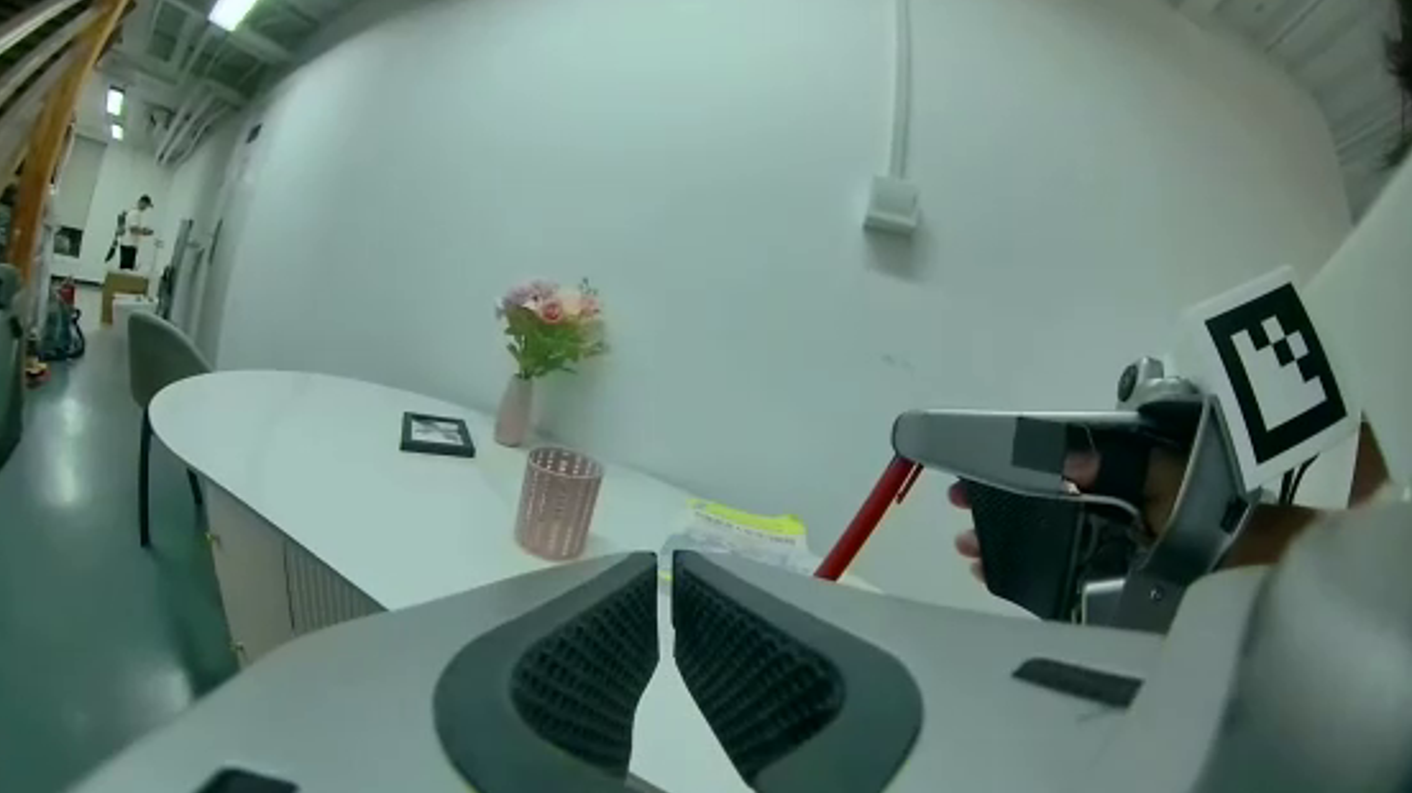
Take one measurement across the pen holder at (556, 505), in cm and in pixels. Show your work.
Actual span ≈ 8.1 cm
Edge pixels: (520, 495), (594, 513)
Span in pixels = √((594 − 520)² + (513 − 495)²) = 76 px
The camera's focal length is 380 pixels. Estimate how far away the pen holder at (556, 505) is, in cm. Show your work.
Depth = focal length × actual span / span in pixels = 380 × 8.1 / 76 = 40.5 cm
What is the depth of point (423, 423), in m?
0.634
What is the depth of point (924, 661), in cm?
4.9
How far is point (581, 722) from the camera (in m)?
0.066
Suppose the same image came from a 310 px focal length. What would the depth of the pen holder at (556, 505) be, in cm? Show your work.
Depth = focal length × actual span / span in pixels = 310 × 8.1 / 76 = 33.0 cm
